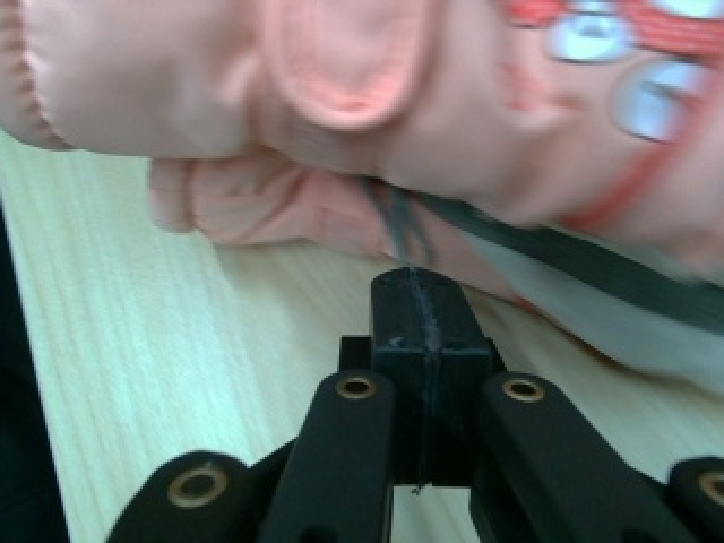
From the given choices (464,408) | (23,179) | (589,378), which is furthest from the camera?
(23,179)

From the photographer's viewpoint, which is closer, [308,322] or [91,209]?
[308,322]

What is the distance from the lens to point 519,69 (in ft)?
0.284

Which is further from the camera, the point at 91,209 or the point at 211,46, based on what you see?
the point at 91,209

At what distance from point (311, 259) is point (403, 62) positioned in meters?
0.073

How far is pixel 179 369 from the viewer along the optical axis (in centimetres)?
13.8

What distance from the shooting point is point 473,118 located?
8.9 centimetres

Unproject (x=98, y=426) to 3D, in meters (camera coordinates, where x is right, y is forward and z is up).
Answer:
(-0.072, 0.135, -0.043)

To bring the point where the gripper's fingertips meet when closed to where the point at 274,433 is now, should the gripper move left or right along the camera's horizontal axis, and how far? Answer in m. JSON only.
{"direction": "left", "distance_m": 0.031}

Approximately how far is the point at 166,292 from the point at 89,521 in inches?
2.49

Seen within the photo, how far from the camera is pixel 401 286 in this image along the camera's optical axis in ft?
0.307

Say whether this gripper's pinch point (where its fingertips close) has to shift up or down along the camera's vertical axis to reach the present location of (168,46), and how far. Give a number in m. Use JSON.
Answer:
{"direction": "up", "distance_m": 0.047}

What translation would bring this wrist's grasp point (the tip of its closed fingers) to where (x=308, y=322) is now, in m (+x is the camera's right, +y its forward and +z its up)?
(-0.024, 0.026, -0.008)

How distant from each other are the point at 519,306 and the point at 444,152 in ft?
0.158

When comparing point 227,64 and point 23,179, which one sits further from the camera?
point 23,179

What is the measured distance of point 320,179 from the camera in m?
0.130

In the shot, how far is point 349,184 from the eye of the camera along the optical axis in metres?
0.129

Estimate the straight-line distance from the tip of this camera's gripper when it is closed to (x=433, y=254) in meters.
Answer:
0.018

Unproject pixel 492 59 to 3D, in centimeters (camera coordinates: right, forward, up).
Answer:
(2.3, 8.5, 3.7)

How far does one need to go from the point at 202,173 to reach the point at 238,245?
1.30 inches

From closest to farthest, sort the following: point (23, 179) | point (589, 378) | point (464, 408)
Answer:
1. point (464, 408)
2. point (589, 378)
3. point (23, 179)

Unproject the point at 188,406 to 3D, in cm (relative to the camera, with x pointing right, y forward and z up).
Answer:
(-4.7, 13.3, -3.7)

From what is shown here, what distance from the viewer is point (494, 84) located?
3.39 inches

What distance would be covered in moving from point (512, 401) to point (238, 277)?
10.2cm

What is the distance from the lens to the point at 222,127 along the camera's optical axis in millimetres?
98

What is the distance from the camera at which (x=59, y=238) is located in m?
0.165

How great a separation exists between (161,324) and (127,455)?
37 millimetres
